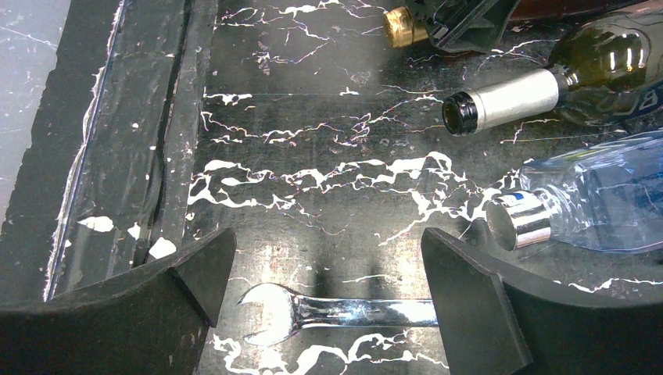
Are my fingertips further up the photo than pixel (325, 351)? yes
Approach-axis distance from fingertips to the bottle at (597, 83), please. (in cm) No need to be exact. 11
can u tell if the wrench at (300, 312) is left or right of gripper left
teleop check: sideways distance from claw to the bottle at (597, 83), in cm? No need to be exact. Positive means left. -17
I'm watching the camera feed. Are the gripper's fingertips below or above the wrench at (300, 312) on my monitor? above
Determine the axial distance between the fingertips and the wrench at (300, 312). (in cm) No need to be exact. 1
